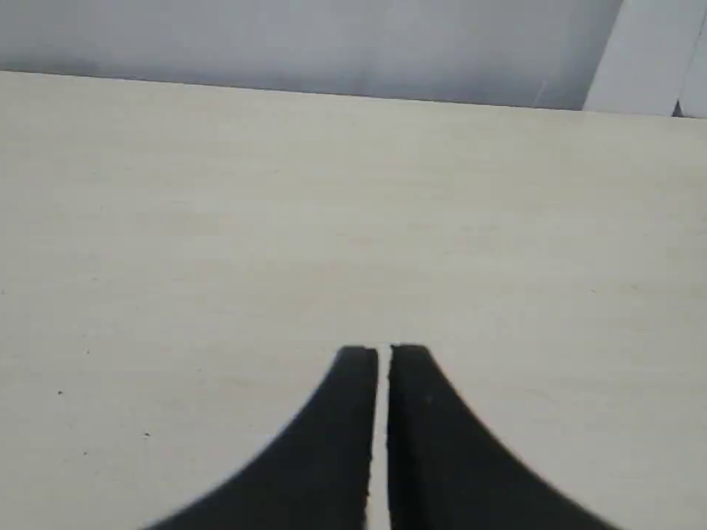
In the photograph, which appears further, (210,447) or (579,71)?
(579,71)

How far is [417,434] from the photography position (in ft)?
0.278

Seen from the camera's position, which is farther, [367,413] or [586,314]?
[586,314]

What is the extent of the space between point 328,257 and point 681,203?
0.328 meters

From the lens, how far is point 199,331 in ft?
1.267

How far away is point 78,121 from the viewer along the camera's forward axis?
59.7cm

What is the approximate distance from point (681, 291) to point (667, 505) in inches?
7.62

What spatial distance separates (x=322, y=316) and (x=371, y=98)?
377 millimetres

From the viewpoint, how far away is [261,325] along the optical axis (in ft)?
1.294

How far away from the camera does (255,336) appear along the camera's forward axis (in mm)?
387

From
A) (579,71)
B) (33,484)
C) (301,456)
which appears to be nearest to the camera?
(301,456)

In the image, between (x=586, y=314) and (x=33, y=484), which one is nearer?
(x=33, y=484)

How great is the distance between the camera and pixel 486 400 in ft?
1.180

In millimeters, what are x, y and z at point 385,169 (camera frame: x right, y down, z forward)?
(28, -84, 574)

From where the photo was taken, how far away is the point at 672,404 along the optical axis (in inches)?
14.51

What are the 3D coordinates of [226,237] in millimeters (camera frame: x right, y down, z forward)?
(-90, -20, 468)

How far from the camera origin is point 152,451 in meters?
0.316

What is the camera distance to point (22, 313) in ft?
1.265

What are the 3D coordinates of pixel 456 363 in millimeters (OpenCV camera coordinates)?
(60, 57, 382)

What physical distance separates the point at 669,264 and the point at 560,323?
5.13 inches

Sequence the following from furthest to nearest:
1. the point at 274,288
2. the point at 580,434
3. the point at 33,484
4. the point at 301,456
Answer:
1. the point at 274,288
2. the point at 580,434
3. the point at 33,484
4. the point at 301,456

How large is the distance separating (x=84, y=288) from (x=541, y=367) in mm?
278

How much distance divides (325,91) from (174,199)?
0.955 feet
